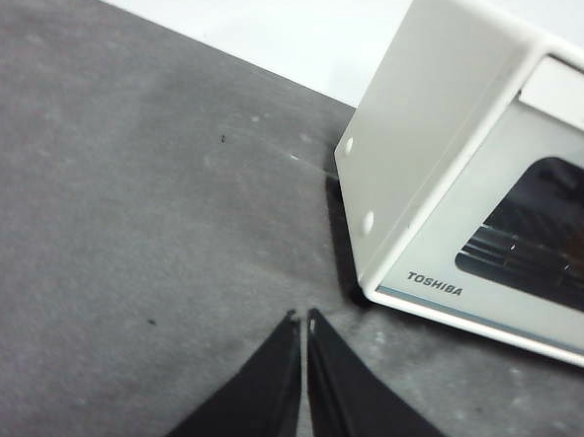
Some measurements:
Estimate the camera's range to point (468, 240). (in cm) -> The camera is 27.0 cm from point (468, 240).
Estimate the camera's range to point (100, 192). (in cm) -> The camera is 31.4 cm from point (100, 192).
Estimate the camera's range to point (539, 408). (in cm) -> The camera is 32.1 cm from point (539, 408).
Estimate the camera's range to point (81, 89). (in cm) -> The camera is 41.5 cm from point (81, 89).
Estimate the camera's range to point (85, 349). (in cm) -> The camera is 22.1 cm from point (85, 349).
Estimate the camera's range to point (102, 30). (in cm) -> The camera is 54.5 cm from point (102, 30).
